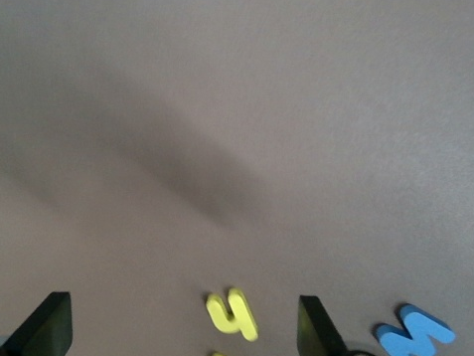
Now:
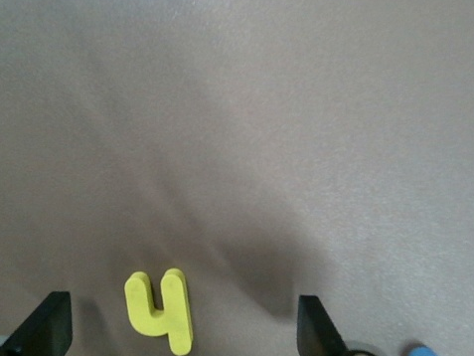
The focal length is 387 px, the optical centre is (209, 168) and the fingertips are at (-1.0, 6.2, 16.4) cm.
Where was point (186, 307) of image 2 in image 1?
[248, 312]
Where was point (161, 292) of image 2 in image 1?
[230, 306]
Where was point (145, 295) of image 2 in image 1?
[221, 310]
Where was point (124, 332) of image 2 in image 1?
[212, 330]
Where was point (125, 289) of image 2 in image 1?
[207, 308]
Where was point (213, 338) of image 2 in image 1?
[272, 325]
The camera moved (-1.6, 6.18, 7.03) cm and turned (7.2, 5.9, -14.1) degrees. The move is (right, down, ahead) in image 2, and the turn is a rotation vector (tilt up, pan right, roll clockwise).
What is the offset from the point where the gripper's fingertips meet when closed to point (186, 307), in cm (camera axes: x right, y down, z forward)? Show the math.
Match in image 1: (248, 312)
Lens distortion: small
Corrected for the turn = (248, 312) rotated by (-7.2, -5.9, 14.1) degrees = (165, 370)
Shift in y = 370 - 307 = 63 px
Pixels from centre = 370 - 168 = 202 px
Depth = (focal length * move down - pixels from centre * move ahead) / shift = (387 * 6.18 - 202 * 7.03) / 63 = (2391.66 - 1420.06) / 63 = 971.6 / 63 = 15.4 cm
Right of the camera = (x - centre x) * depth / focal length = (186 - 209) * 15.4 / 387 = -0.9 cm
Down from the camera = (y - centre y) * depth / focal length = (307 - 168) * 15.4 / 387 = 5.5 cm
From the fingertips = (right, down, depth) - fingertips = (-0.9, 5.5, 15.4) - (-1.0, 6.2, 16.4) = (0.1, -0.7, -1.0) cm
Between the fingers? yes
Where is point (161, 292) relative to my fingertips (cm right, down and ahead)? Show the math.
Match in image 1: (230, 306)
Lens distortion: small
Corrected for the turn = (230, 306) rotated by (-7.2, -5.9, 14.1) degrees = (148, 360)
Shift in y = 360 - 292 = 68 px
Pixels from centre = 360 - 168 = 192 px
Depth = (focal length * move down - pixels from centre * move ahead) / shift = (387 * 6.18 - 192 * 7.03) / 68 = (2391.66 - 1349.76) / 68 = 1041.9 / 68 = 15.3 cm
Right of the camera = (x - centre x) * depth / focal length = (161 - 209) * 15.3 / 387 = -1.9 cm
Down from the camera = (y - centre y) * depth / focal length = (292 - 168) * 15.3 / 387 = 4.9 cm
From the fingertips = (right, down, depth) - fingertips = (-1.9, 4.9, 15.3) - (-1.0, 6.2, 16.4) = (-0.9, -1.3, -1.1) cm
Between the fingers? maybe
